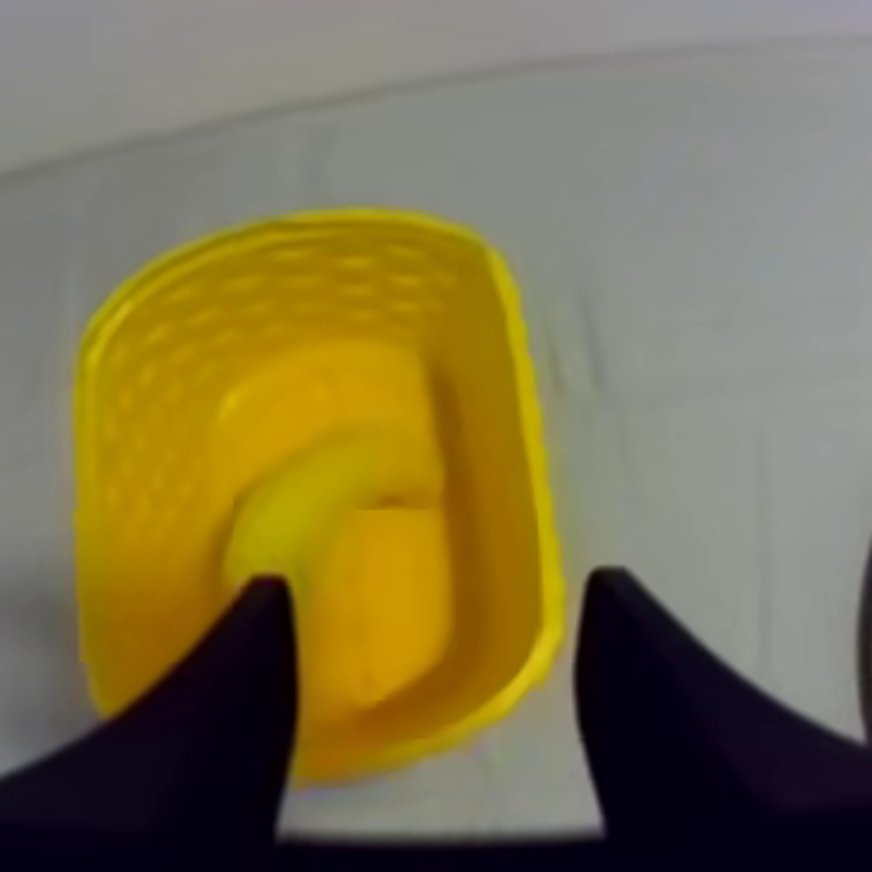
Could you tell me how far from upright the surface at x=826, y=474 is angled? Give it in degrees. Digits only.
90
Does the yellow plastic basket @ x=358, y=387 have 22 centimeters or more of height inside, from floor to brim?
nope
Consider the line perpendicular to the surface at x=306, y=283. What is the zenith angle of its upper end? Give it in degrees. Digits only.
83
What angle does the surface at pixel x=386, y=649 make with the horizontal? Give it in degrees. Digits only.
4
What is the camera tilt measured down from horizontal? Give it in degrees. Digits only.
72
